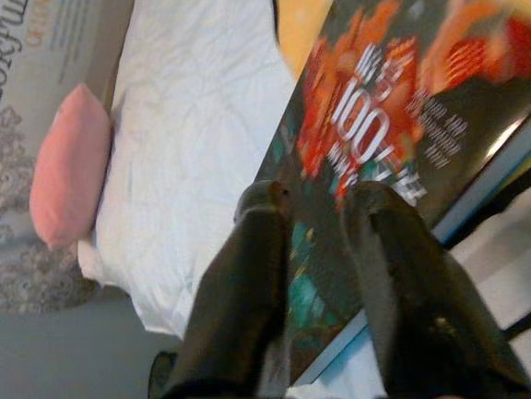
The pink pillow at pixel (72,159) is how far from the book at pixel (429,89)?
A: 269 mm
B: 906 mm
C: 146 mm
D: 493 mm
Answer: B
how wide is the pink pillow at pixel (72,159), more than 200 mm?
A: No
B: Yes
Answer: A
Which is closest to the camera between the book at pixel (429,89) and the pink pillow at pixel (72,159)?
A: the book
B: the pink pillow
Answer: A
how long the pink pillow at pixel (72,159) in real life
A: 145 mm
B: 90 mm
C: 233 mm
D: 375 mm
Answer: D
